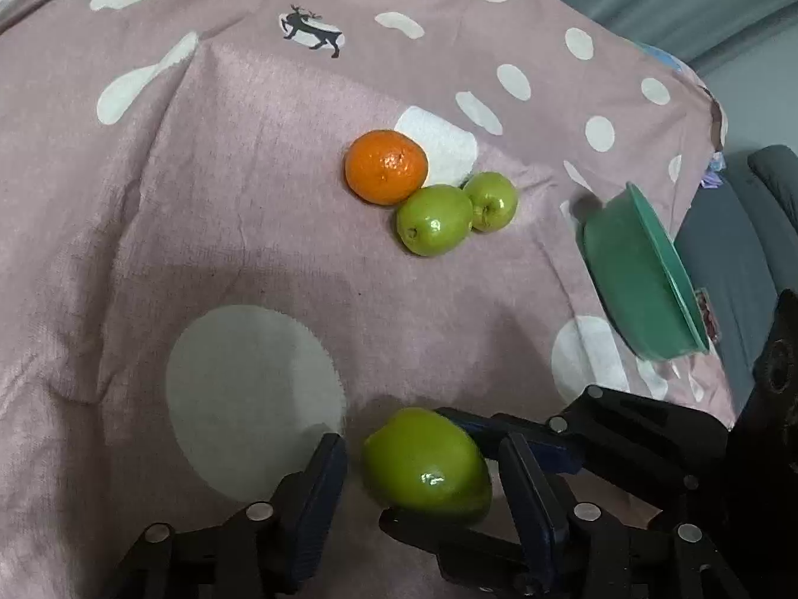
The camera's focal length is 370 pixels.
The green fruit sits ten centimetres from the camera.
Side to side, the width of the green fruit is about four centimetres.
distance from the green fruit at [415, 475] to the green bowl at [628, 273] is roughly twenty-eight centimetres
The estimated depth of the pink cloth from the camera is eleven centimetres.
